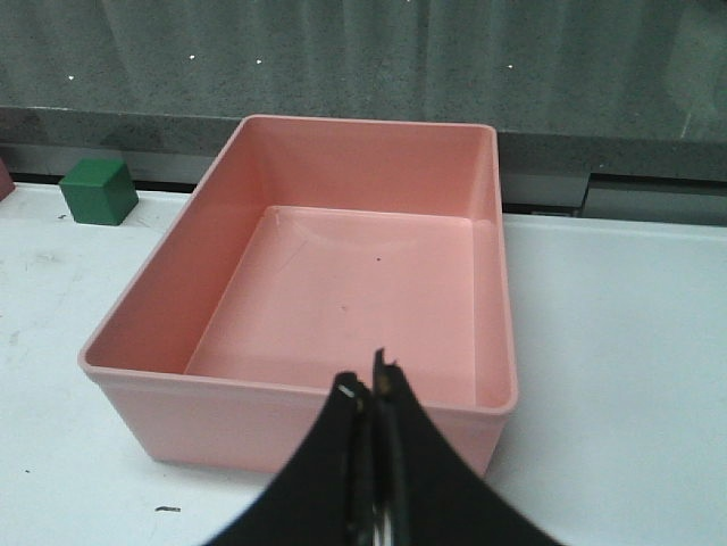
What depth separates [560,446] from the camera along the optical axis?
380mm

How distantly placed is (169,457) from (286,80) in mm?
422

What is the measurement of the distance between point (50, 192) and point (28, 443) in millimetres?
337

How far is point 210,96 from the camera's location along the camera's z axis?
0.600 meters

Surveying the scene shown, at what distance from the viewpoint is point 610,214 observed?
58.5 cm

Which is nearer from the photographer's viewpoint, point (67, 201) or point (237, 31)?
point (67, 201)

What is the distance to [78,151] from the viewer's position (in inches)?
24.36

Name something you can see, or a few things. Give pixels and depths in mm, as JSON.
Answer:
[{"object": "pink bin", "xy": [284, 399], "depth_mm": 300}]

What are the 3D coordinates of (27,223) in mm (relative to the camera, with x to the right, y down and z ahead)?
(-347, -38, 590)

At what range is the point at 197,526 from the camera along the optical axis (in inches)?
13.54

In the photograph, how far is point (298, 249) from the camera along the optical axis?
1.777ft

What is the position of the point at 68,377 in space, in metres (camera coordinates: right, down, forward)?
(-0.224, 0.090, 0.435)

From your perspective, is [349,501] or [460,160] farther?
[460,160]

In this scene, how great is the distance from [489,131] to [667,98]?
206 millimetres

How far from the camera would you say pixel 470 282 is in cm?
50.2

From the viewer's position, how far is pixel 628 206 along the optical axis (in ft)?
1.889

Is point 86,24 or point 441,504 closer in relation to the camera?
point 441,504

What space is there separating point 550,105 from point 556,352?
263mm
